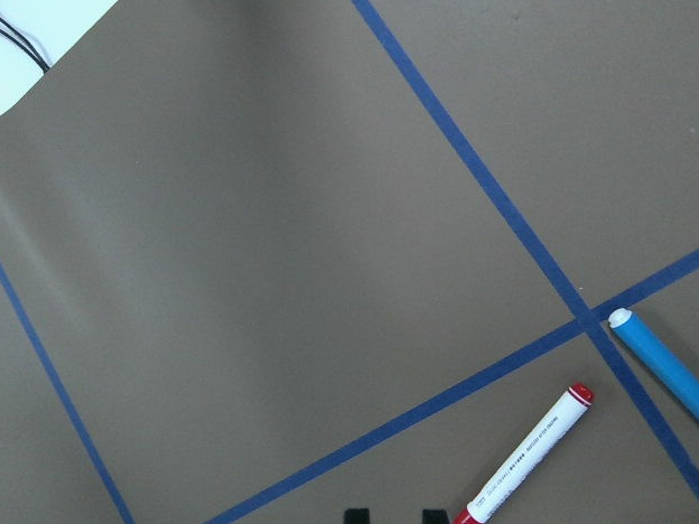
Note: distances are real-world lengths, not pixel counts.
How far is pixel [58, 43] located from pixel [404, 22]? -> 0.345 meters
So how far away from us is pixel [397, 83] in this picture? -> 0.357 meters
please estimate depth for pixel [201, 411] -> 0.409 meters
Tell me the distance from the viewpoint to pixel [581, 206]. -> 0.323 meters
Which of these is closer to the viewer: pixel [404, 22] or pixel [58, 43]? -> pixel [404, 22]
